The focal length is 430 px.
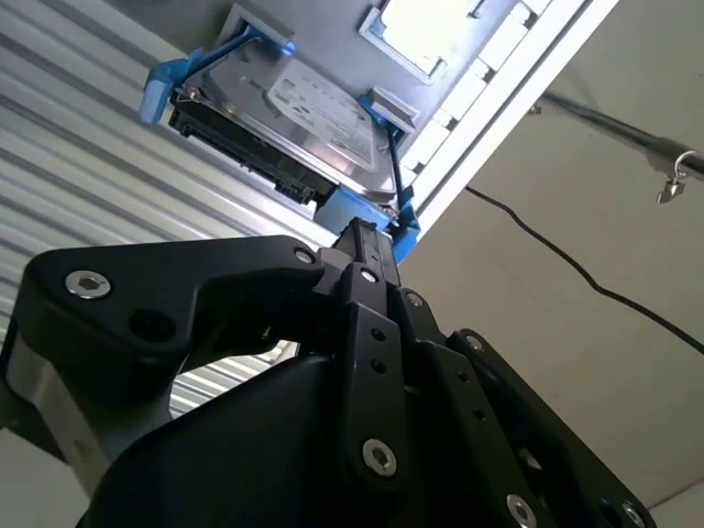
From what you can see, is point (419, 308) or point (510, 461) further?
point (419, 308)

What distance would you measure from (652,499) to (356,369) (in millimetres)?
2693

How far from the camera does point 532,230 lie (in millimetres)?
1259

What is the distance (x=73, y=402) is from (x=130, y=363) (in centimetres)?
1.1

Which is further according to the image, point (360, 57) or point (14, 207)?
point (14, 207)

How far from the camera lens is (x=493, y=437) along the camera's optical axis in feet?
0.249

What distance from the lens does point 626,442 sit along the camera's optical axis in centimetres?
183.0

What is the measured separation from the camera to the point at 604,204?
1.220m

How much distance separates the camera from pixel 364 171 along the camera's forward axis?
19.5cm

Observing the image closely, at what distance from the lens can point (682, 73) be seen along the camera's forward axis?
1.048 metres

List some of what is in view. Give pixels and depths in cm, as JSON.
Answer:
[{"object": "disk", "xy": [298, 116], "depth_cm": 19.6}, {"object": "blue bracket", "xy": [166, 89], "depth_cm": 14.6}]

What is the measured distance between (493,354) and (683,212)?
1460mm

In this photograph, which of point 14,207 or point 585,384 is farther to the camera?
point 585,384

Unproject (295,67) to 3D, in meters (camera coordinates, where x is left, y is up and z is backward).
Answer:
(0.033, 0.117, -0.252)

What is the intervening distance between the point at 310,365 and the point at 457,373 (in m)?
0.031

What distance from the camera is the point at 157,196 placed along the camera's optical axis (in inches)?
13.40

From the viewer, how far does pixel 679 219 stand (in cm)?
124.5

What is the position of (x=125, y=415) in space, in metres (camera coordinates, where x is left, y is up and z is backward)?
(0.034, -0.022, -0.065)
